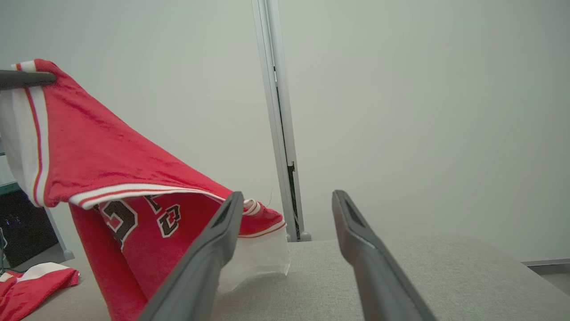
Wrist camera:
Between the red garment located at (111,147) and the grey cushion located at (445,267), the one closer to the camera is the red garment.
From the camera's viewpoint, the closer of the surface at (83,191) and the surface at (197,290) is the surface at (197,290).
The z-distance from the camera to the surface at (284,172) is 74.6 cm.
